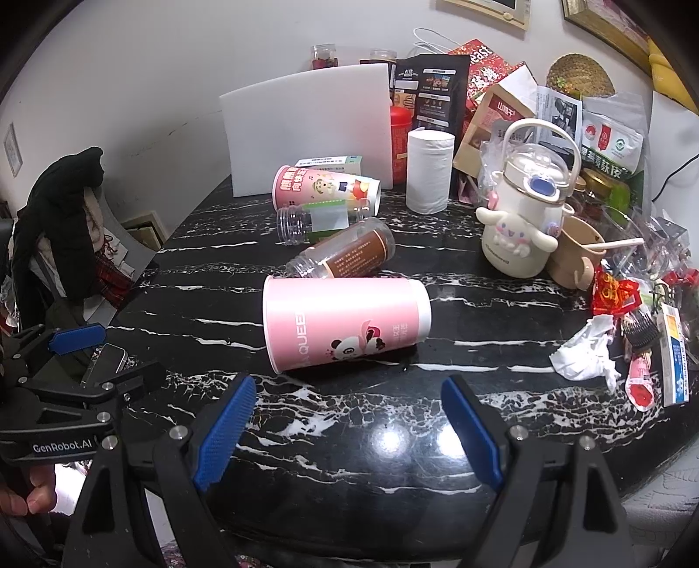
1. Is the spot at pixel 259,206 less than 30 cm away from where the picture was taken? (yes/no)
no
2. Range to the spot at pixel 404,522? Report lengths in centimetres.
15.2 cm
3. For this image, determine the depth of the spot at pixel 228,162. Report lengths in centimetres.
67.5 cm
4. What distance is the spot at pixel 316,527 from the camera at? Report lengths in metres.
0.155 m
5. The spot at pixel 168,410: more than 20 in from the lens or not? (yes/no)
no
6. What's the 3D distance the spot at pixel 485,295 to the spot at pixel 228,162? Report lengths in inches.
30.3 in
